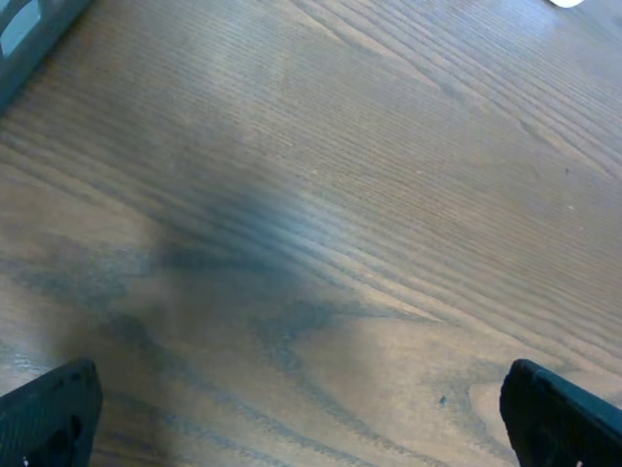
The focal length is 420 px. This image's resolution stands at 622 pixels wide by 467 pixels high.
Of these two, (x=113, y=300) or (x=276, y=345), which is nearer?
(x=113, y=300)

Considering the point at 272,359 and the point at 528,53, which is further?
the point at 528,53

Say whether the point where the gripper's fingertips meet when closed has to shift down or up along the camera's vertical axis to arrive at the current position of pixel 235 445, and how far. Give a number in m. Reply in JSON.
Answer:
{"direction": "down", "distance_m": 0.057}

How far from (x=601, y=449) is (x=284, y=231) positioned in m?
0.170

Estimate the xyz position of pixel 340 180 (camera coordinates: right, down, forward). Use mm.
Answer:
(17, -31, 250)

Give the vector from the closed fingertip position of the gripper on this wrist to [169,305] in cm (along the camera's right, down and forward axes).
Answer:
(-6.0, -0.2, 9.1)

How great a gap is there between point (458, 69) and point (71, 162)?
0.287 metres

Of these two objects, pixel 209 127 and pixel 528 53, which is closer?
pixel 209 127

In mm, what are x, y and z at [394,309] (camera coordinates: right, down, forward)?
(46, 42, 236)

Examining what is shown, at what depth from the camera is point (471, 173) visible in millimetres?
301

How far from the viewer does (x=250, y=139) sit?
0.234m

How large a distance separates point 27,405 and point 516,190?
12.69 inches

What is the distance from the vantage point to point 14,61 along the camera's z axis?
17.5cm

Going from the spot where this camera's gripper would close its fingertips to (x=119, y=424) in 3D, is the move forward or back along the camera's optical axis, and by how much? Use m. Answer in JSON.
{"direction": "forward", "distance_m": 0.069}

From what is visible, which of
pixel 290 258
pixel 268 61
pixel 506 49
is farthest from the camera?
pixel 506 49

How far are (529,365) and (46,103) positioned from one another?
0.218 m

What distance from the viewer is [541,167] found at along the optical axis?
13.27 inches

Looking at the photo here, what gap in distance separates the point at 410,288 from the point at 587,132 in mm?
266

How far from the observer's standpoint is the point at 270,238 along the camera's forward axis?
219 mm

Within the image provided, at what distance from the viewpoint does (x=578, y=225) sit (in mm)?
332

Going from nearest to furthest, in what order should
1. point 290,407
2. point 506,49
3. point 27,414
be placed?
1. point 27,414
2. point 290,407
3. point 506,49

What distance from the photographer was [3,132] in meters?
0.180

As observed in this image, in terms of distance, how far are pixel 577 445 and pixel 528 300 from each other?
229 millimetres

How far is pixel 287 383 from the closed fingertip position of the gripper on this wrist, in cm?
10.9

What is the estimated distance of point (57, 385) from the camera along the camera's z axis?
8.1 centimetres

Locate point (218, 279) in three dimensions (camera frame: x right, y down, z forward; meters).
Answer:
(-0.044, 0.022, 0.200)

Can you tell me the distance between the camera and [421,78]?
1.032 ft
